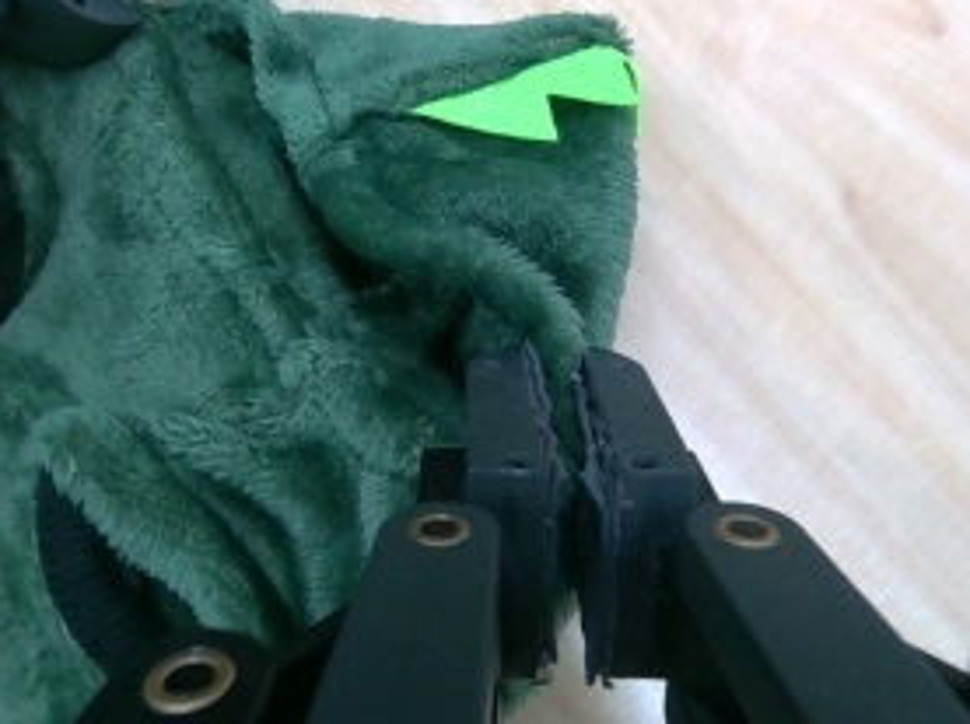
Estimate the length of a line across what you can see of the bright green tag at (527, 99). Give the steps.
Actual size: about 1.1 cm
Endpoints: (519, 75), (541, 137)
Size in the image = sqrt((541 - 519)^2 + (137 - 75)^2) = 66 px
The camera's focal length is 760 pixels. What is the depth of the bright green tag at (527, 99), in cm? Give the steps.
Depth = focal length * actual size / size in the image = 760 * 1.1 / 66 = 12.7 cm
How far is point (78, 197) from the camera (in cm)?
13.0
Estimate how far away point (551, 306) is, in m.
0.107
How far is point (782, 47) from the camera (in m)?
0.182
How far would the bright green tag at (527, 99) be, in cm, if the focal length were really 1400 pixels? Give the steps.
Depth = focal length * actual size / size in the image = 1400 * 1.1 / 66 = 23.3 cm
